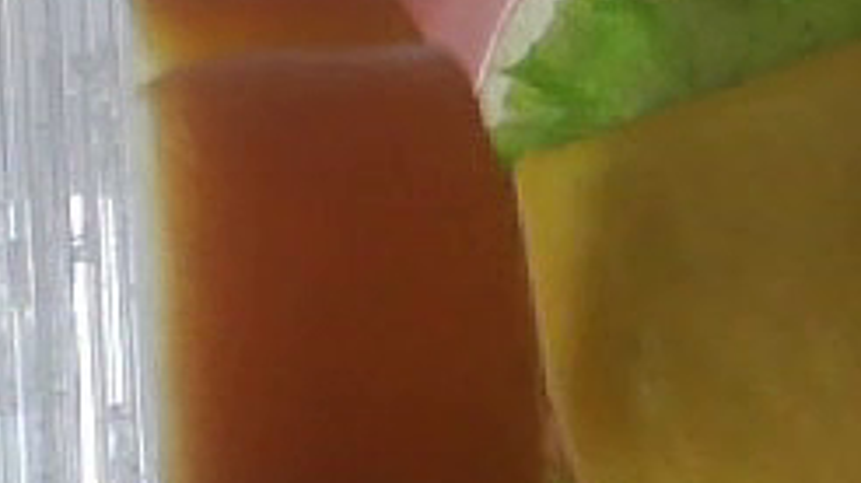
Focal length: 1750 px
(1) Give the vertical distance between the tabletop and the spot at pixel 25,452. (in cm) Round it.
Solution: 0
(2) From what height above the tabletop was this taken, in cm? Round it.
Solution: 24
